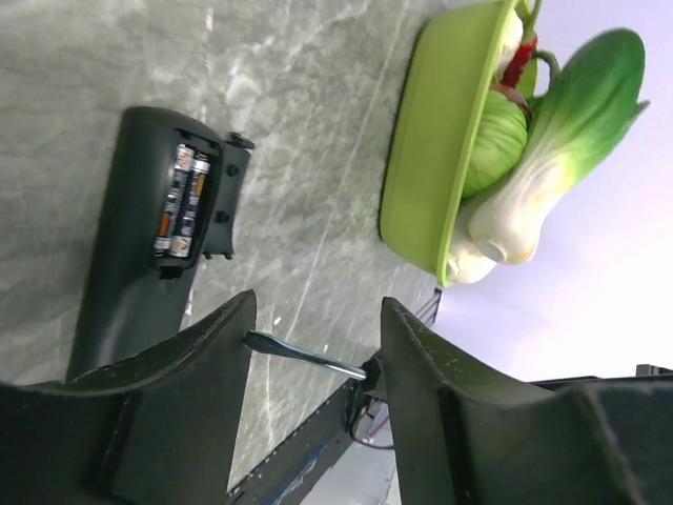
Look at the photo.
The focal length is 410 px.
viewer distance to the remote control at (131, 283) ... 16.3 cm
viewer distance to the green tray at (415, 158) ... 36.7 cm
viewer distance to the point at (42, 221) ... 14.3 cm
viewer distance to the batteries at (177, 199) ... 16.7 cm
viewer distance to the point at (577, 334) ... 70.9 cm
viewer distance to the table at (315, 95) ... 26.4 cm
